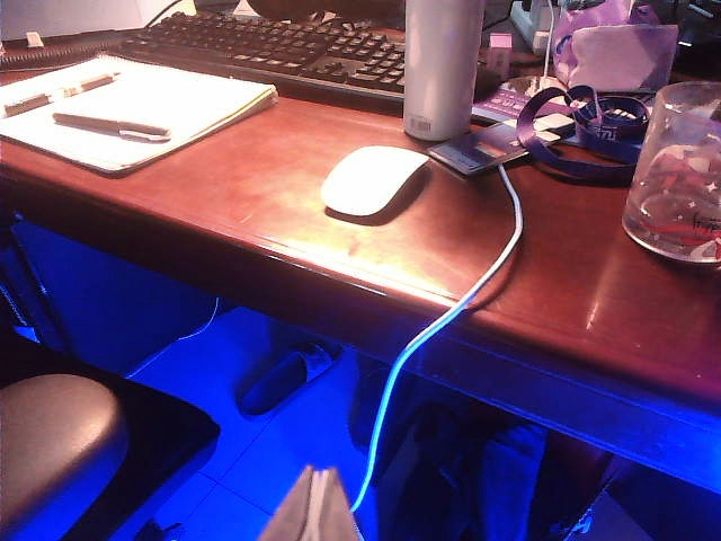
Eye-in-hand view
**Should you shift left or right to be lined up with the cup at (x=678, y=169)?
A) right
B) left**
A) right

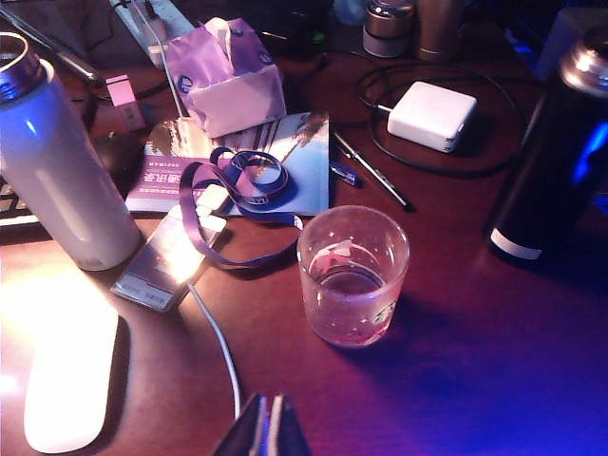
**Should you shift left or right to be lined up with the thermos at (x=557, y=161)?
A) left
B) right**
B) right

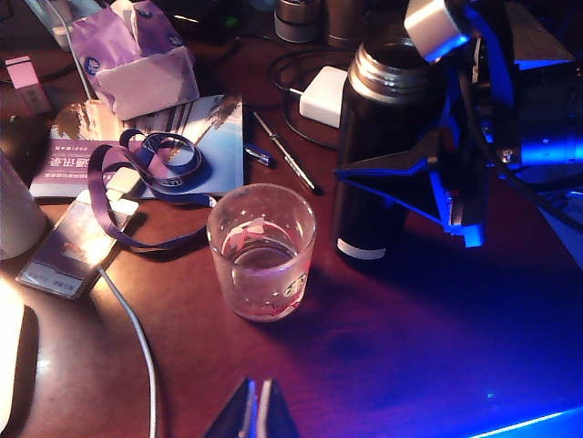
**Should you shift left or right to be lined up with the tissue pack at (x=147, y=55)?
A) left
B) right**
A) left

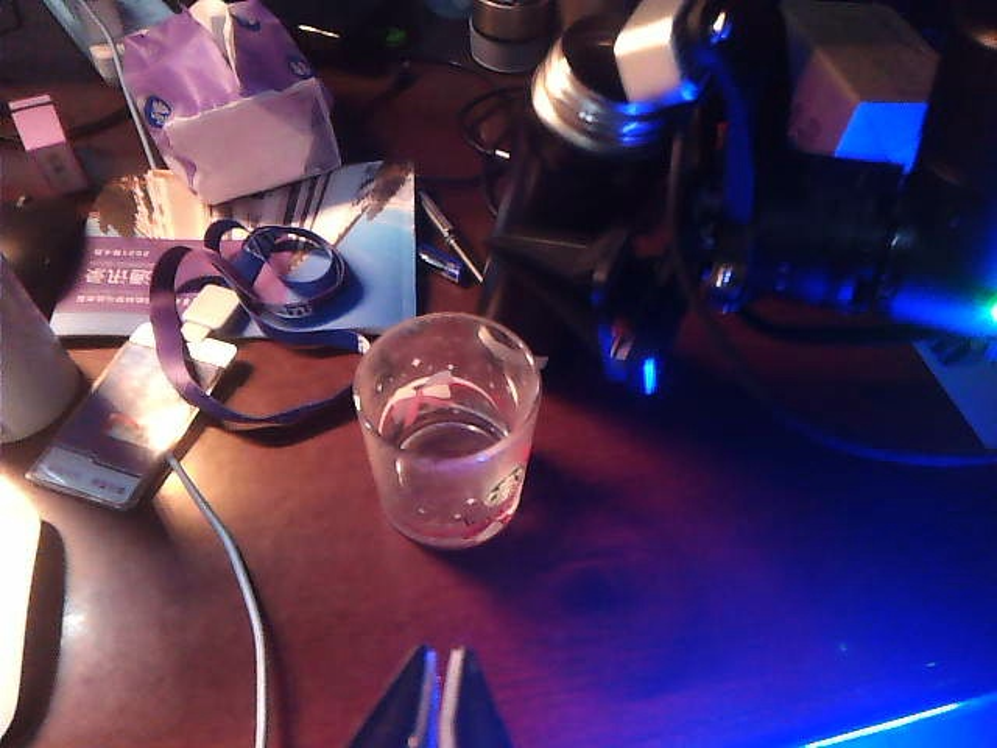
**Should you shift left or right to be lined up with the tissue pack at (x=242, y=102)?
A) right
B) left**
B) left

